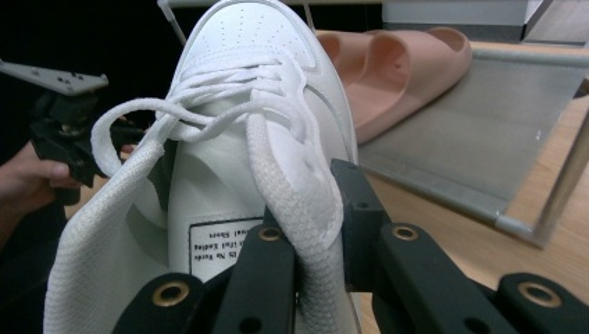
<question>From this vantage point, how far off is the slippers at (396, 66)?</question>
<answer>Around 434 mm.</answer>
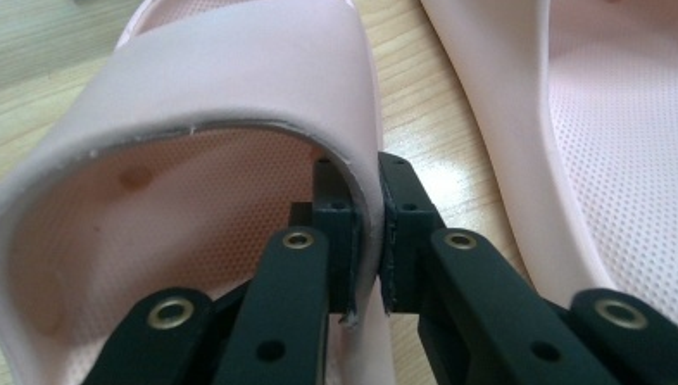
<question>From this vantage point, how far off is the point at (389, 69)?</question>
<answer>Around 177 mm.</answer>
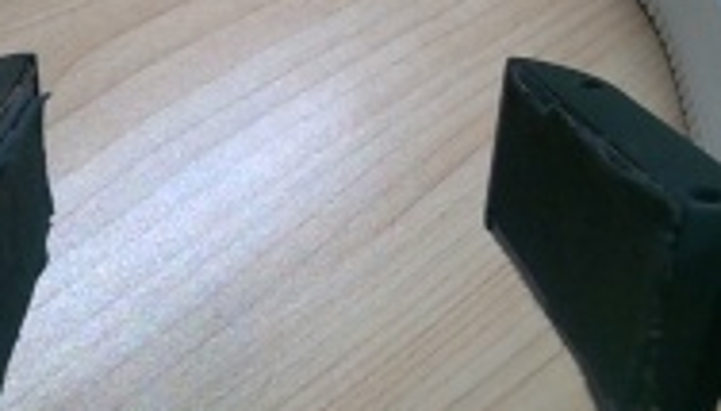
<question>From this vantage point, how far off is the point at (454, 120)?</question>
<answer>Around 223 mm.</answer>
